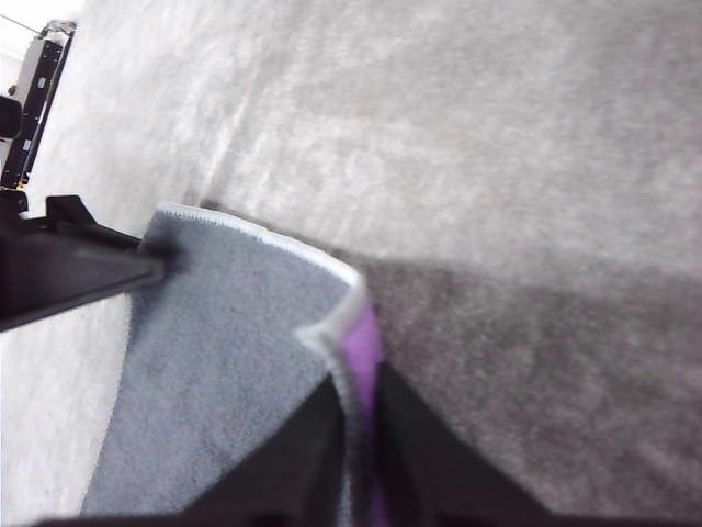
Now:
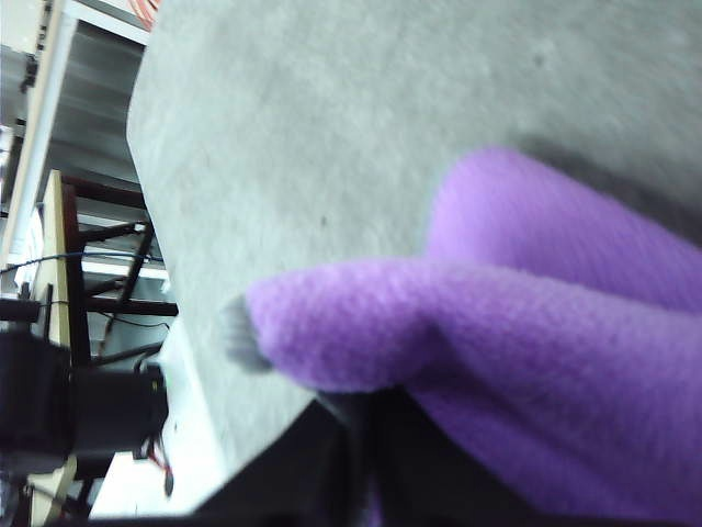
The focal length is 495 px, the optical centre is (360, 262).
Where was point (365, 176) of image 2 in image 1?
[65, 457]
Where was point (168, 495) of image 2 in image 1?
out of view
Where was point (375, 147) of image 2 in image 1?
[70, 437]
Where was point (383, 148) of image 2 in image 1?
[73, 438]
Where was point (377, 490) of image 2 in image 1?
on the gripper
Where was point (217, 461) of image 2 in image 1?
out of view
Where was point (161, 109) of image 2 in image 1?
out of view
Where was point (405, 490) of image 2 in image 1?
on the gripper
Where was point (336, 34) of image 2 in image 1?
[63, 354]
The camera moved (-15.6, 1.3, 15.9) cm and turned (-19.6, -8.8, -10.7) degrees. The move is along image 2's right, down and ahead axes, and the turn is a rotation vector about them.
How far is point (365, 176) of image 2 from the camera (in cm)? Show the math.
Same point in image 1: (65, 457)
Lens distortion: small
Without the rotation = (65, 457) rotated by (19.6, 8.8, 10.7) degrees = (160, 228)
Disparity in x = 160 − 365 = -205 px
Pixels from centre = 160 − 360 = -200 px
Depth = (focal length × move right − pixels from centre × move ahead) ÷ disparity = (495 × (-15.6) − (-200) × 15.9) ÷ (-205) = (-7722 − (-3180)) ÷ (-205) = -4542 ÷ (-205) = 22.2 cm
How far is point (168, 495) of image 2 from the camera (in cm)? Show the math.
Same point in image 1: out of view, so can't triangulate
Depth ≈ 35.1 cm
